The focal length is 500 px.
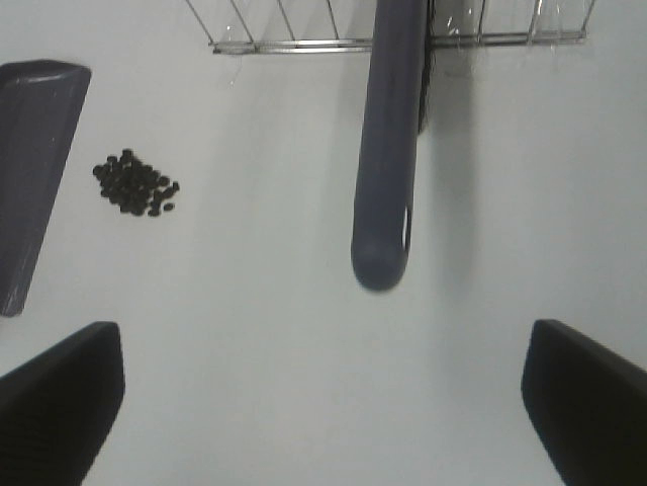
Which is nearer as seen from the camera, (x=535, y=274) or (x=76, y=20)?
(x=535, y=274)

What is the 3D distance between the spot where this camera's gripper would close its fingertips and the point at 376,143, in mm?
145

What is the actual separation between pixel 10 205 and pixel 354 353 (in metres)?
0.325

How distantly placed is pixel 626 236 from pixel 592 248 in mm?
22

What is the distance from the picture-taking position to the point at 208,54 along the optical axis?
1.442 ft

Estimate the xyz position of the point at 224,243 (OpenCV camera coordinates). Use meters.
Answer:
(-0.077, 0.014, 0.395)

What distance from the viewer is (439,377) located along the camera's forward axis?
0.341m

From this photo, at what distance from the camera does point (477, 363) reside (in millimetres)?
338

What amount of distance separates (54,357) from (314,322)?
27.7 cm

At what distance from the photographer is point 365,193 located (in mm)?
238

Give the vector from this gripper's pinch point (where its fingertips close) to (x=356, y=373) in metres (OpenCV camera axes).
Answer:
(0.022, 0.071, 0.232)

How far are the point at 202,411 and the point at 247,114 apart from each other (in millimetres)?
233

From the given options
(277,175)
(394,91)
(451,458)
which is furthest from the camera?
(277,175)

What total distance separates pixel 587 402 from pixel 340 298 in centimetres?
27.2

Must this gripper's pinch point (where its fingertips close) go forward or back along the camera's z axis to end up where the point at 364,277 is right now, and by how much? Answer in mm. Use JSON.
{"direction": "forward", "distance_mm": 119}

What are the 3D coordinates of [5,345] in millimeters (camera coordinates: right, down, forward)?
(-258, 97, 415)

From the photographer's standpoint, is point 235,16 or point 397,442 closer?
point 397,442

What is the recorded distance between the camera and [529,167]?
0.361m

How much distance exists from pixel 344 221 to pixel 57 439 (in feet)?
0.974

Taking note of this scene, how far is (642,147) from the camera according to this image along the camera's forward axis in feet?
1.141

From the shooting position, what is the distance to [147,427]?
0.375 m

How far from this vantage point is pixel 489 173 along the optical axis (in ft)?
1.199

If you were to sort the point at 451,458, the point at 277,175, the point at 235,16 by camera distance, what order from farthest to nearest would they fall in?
1. the point at 235,16
2. the point at 277,175
3. the point at 451,458

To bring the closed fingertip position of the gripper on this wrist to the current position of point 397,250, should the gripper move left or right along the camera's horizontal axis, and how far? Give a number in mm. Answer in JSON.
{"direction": "right", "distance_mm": 34}

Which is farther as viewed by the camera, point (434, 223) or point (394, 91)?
point (434, 223)

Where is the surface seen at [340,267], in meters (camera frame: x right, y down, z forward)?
(0.012, 0.031, 0.372)

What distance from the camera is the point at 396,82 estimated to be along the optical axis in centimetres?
25.3
